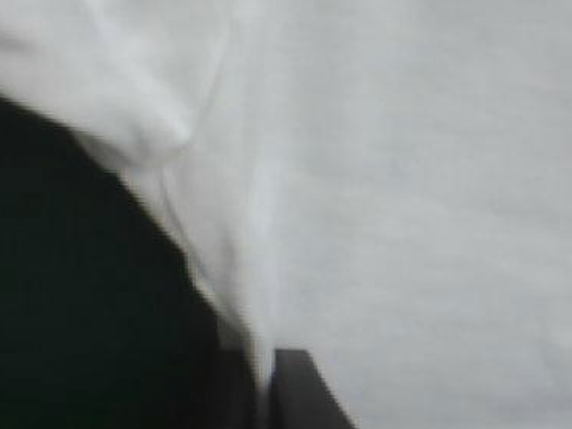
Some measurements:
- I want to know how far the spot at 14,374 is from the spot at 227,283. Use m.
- roughly 0.036 m
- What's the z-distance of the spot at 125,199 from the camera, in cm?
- I'd say 11.9 cm.
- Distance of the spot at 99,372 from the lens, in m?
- About 0.119 m.
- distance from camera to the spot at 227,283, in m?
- It's 0.120 m away.
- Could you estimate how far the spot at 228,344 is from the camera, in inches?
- About 4.8 in from the camera.
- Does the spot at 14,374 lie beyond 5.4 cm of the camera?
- yes
